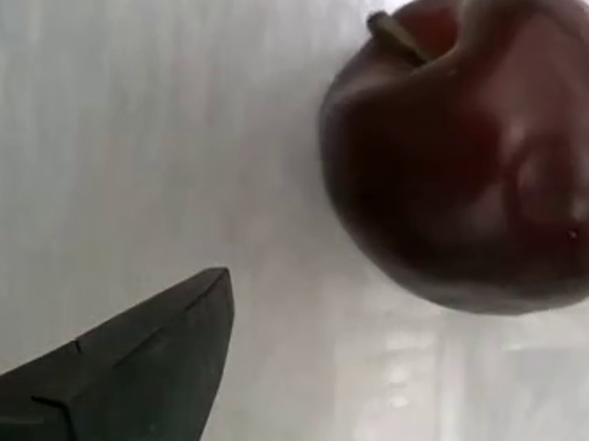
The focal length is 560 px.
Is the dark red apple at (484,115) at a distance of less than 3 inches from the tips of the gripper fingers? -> yes
